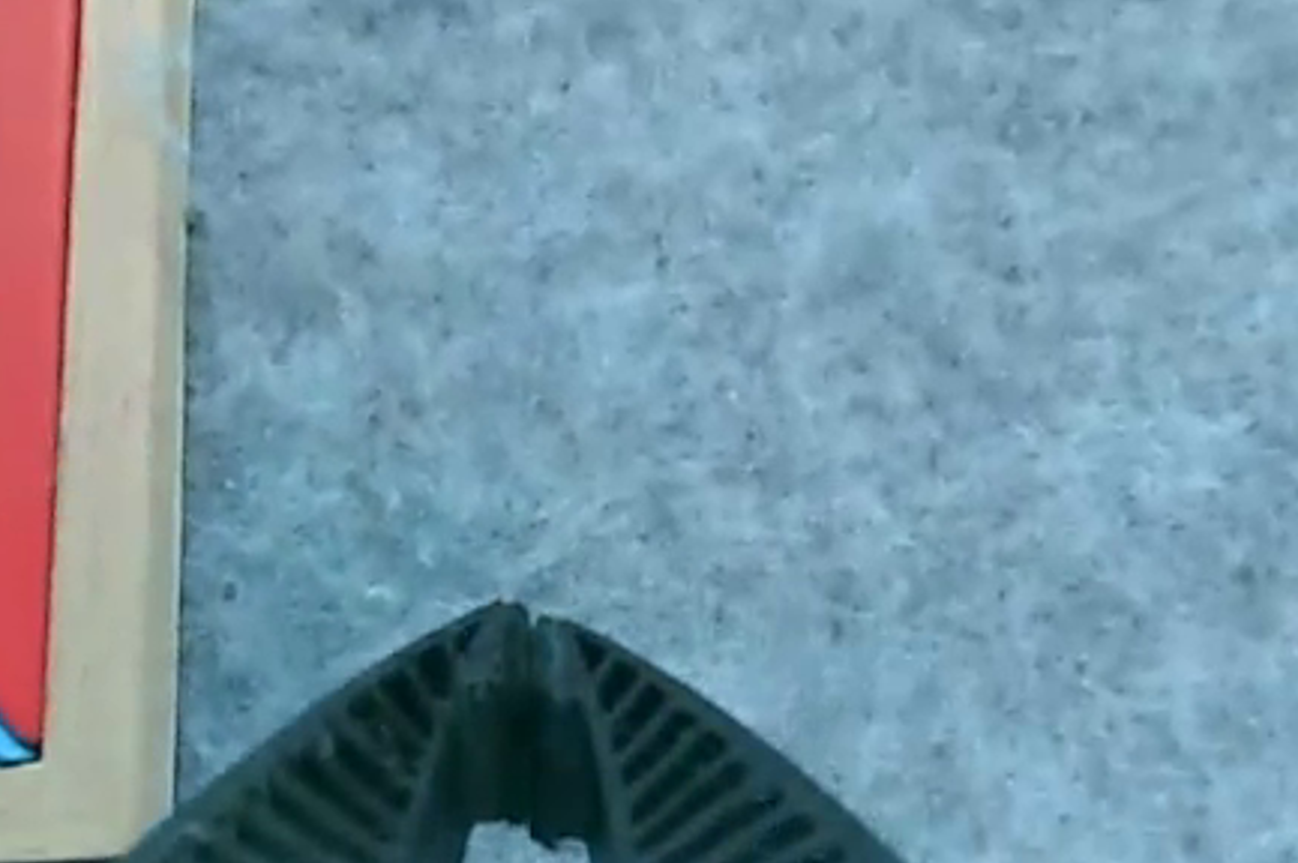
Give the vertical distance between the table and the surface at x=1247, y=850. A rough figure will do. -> around 0 inches
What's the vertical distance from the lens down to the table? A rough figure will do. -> around 5 inches
